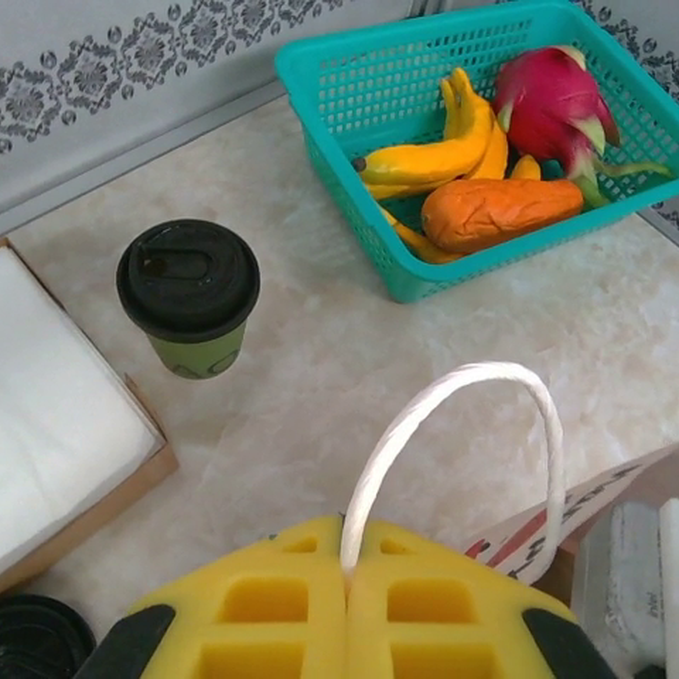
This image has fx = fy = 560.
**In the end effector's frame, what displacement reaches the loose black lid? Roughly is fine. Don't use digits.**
Twenty centimetres left; twenty-three centimetres down; fourteen centimetres forward

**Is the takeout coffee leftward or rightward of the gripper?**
Left

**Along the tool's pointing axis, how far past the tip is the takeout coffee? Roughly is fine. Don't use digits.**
Twenty-five centimetres

